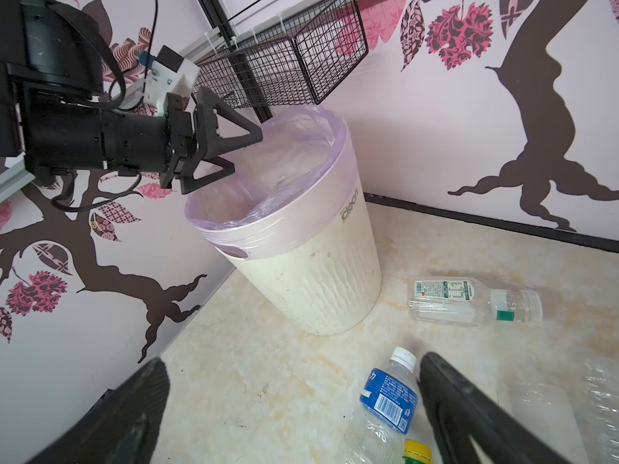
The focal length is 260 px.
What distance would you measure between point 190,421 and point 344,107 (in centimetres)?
67.2

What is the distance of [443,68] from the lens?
1.386 ft

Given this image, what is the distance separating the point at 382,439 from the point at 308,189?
0.336 meters

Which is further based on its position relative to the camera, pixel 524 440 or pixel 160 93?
pixel 160 93

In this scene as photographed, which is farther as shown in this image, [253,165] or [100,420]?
[253,165]

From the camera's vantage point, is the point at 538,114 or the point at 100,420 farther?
the point at 538,114

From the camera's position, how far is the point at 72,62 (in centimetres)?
20.5

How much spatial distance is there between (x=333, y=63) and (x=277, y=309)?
0.491 m

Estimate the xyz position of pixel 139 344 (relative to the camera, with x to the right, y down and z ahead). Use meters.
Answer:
(-0.433, 0.266, 0.641)

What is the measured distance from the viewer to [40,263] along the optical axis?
0.467 meters

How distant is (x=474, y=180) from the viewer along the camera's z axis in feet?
1.717

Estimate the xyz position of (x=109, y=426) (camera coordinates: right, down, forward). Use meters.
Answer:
(-0.052, 0.047, 0.066)

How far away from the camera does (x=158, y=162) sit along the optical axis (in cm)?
26.3

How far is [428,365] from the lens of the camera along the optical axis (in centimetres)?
9.4

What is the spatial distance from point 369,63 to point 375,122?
0.113 meters

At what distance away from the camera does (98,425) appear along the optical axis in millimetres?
63

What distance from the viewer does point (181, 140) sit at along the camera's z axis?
248 millimetres
